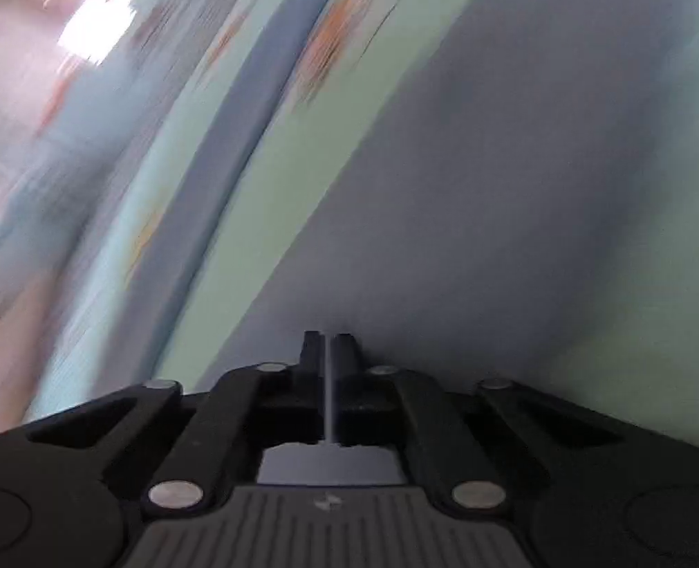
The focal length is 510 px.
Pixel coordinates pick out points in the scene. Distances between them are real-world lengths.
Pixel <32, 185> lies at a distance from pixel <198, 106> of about 2201 mm.
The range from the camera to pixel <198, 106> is 669 mm.
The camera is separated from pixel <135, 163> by 1065 mm.
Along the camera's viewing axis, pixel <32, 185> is 2312 mm out.
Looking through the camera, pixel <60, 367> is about 975 mm away.
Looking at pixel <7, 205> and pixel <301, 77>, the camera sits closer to pixel <301, 77>.
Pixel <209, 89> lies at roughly 658 mm from the camera.
